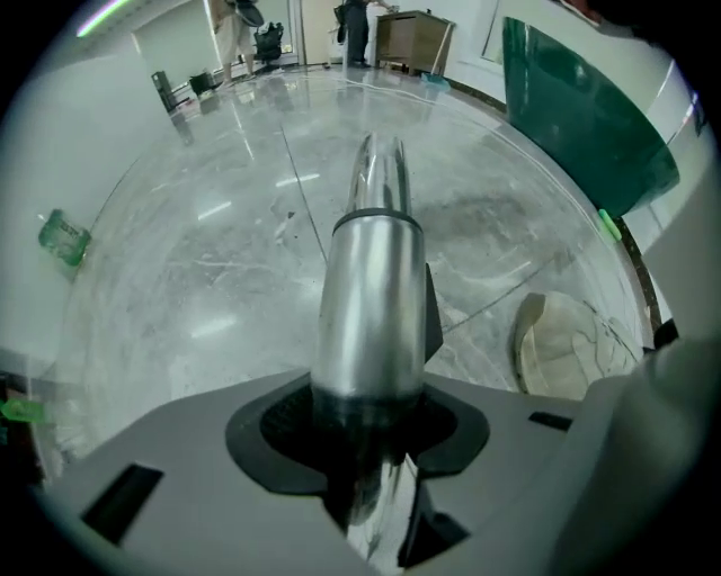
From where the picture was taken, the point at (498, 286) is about 143 millimetres away.
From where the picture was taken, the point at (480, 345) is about 122 millimetres away.
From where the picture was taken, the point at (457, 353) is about 119 millimetres away.
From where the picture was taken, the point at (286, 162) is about 184 millimetres away.
